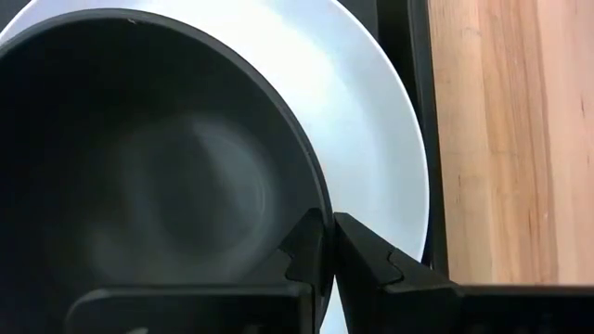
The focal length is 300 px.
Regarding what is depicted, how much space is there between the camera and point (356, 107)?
7.16 inches

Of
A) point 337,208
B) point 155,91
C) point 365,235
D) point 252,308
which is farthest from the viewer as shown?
point 337,208

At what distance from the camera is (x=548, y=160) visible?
0.195 meters

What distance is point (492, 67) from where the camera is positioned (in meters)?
0.196

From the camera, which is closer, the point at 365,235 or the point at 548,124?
the point at 365,235

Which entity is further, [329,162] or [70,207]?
[329,162]

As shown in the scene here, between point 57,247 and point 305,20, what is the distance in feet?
0.569

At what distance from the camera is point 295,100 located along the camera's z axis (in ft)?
0.630

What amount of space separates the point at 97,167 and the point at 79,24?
7.3cm

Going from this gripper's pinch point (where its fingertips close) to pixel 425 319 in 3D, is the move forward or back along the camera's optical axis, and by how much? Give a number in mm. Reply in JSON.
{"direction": "back", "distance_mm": 69}

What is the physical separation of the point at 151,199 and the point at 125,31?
82mm

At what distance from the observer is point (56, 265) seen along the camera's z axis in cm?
13.6

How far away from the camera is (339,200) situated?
0.188m

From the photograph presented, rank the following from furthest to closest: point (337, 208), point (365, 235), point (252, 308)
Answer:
point (337, 208)
point (365, 235)
point (252, 308)

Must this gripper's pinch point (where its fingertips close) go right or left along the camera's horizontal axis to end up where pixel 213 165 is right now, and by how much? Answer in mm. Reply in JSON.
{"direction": "left", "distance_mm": 53}

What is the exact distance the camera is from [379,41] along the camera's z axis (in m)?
0.195

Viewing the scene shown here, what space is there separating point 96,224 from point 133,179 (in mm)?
27

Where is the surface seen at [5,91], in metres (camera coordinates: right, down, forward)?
(-0.106, -0.028, 0.107)

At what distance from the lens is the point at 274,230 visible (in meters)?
0.141

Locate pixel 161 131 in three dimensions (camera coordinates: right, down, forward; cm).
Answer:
(-6.8, -1.9, 14.6)

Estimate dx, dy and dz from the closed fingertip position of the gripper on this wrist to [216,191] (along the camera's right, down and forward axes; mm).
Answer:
(-51, -8, 40)

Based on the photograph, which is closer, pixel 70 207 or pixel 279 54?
pixel 70 207

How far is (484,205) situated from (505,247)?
31mm

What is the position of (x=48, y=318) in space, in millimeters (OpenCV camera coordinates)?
(-108, 64, 128)

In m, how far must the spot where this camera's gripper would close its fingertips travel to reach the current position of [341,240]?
0.024

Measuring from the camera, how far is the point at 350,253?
0.076m

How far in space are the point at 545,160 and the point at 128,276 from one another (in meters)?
0.256
